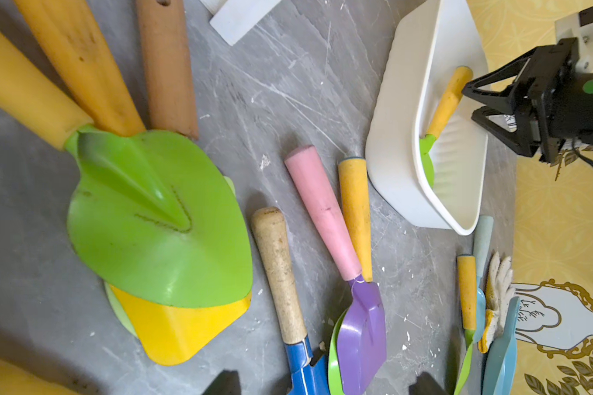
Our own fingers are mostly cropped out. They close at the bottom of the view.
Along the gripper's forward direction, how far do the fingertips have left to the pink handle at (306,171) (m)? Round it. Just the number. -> 0.14
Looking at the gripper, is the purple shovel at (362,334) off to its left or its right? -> right
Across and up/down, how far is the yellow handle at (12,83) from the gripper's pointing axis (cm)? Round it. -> 11 to the left, then 8 up
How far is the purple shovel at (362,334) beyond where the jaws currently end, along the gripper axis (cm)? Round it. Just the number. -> 11
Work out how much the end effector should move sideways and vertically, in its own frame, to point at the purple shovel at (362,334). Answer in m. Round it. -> 0.04 to the right, then 0.09 down
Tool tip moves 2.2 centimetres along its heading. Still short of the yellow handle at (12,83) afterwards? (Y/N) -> Y
